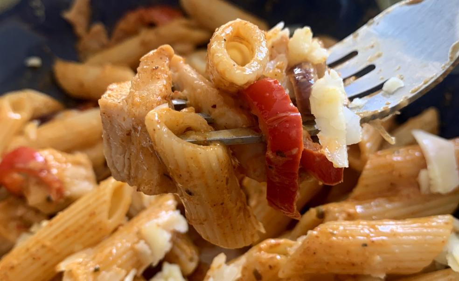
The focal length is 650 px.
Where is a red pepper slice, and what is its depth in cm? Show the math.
Pixel: (278, 141)
Endpoints: (268, 78), (290, 216)
Span in pixels = √((290 − 268)² + (216 − 78)²) = 140 px
True span ≈ 3.0 cm
Depth = focal length × true span ÷ span in pixels = 650 × 3.0 ÷ 140 = 13.9 cm
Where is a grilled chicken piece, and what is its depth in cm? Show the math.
Pixel: (132, 127)
Endpoints: (132, 185), (145, 55)
Span in pixels = √((145 − 132)² + (185 − 55)²) = 131 px
True span ≈ 2.9 cm
Depth = focal length × true span ÷ span in pixels = 650 × 2.9 ÷ 131 = 14.4 cm
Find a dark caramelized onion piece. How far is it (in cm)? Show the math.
Pixel: (303, 86)
Endpoints: (302, 62), (304, 120)
Span in pixels = √((304 − 302)² + (120 − 62)²) = 58 px
True span ≈ 1.3 cm
Depth = focal length × true span ÷ span in pixels = 650 × 1.3 ÷ 58 = 14.6 cm
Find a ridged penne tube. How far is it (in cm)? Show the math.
Pixel: (370, 247)
Endpoints: (287, 260), (449, 235)
Span in pixels = √((449 − 287)² + (260 − 235)²) = 164 px
True span ≈ 4.0 cm
Depth = focal length × true span ÷ span in pixels = 650 × 4.0 ÷ 164 = 15.9 cm
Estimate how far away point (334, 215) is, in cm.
17.5
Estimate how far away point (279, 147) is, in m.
0.136
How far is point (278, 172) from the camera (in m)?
0.141
